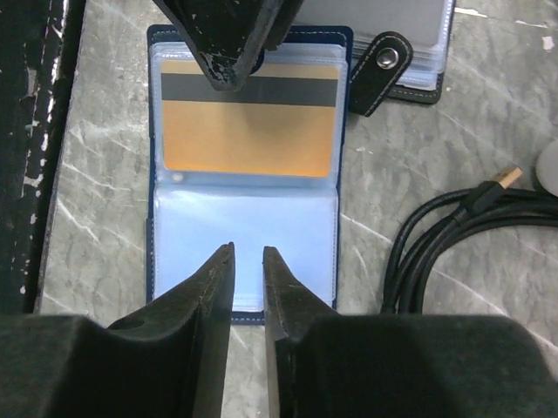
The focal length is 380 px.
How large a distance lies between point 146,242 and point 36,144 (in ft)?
0.27

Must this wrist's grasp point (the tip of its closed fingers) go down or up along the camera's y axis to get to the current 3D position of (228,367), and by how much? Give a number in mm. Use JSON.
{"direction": "down", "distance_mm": 72}

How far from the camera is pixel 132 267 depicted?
0.21 meters

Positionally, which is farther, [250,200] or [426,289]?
[426,289]

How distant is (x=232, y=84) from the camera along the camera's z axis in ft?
0.44

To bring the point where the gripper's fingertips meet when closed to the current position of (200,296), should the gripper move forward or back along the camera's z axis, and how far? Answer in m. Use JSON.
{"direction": "back", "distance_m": 0.058}

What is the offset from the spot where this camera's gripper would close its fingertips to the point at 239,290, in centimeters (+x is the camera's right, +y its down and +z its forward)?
(-0.8, 2.5, 4.9)

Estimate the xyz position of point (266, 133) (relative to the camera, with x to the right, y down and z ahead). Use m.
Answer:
(-0.007, -0.038, 0.188)

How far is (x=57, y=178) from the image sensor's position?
0.673ft

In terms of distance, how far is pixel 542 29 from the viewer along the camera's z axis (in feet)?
0.70

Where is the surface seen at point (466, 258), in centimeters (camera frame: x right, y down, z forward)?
(10.5, 2.8, 21.8)

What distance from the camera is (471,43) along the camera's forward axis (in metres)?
0.21

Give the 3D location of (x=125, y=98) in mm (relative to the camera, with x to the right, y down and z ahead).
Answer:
(-84, -61, 203)

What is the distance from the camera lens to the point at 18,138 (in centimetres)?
20.0

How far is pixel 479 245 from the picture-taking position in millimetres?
218

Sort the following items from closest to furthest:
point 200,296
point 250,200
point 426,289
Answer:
1. point 200,296
2. point 250,200
3. point 426,289

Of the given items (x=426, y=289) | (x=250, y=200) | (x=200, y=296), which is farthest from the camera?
(x=426, y=289)

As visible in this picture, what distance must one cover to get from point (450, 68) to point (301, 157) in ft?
0.33

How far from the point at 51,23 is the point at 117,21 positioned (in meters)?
0.04

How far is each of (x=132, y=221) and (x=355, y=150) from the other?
0.425 ft

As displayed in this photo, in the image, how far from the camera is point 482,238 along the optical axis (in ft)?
0.71

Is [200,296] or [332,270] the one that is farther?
[332,270]

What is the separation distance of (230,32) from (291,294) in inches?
3.26

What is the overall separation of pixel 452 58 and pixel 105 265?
0.22 meters

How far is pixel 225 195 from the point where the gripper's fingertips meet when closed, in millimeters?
55

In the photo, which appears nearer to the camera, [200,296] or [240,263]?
[200,296]

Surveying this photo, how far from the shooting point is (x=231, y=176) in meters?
0.20
